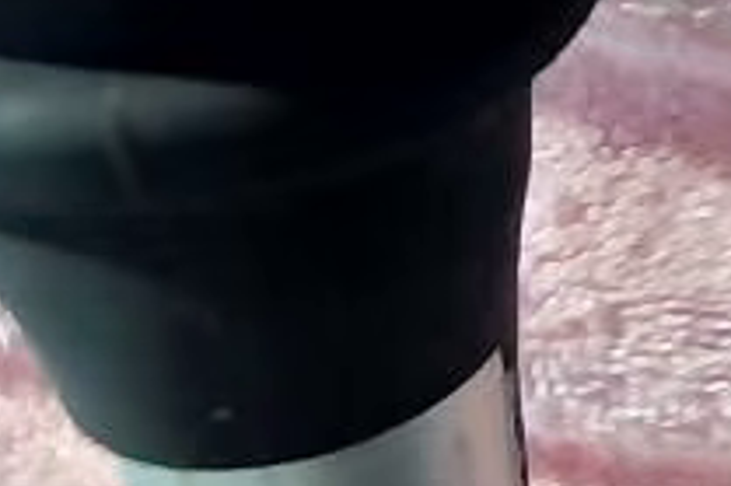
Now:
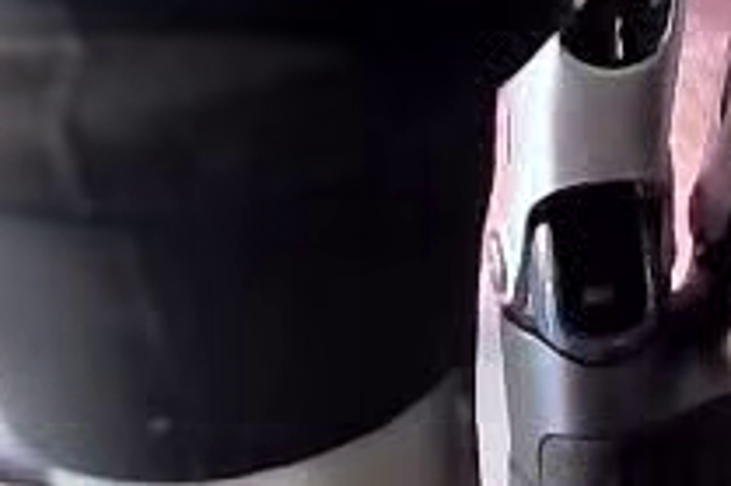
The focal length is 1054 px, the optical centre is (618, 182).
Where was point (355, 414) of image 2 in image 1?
on the gripper
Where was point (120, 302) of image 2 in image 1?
on the gripper
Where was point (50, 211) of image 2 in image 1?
on the gripper
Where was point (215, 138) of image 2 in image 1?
on the gripper
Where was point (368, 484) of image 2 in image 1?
on the gripper
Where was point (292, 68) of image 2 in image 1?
on the gripper
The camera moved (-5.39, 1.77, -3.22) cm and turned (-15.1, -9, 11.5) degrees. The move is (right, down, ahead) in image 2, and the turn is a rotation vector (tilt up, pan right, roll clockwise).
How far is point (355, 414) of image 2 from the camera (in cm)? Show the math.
Match in image 1: it moves with the camera, so can't triangulate
Estimated depth ~ 6.6 cm
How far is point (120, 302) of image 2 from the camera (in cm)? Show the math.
Match in image 1: it moves with the camera, so can't triangulate
Estimated depth ~ 5.7 cm
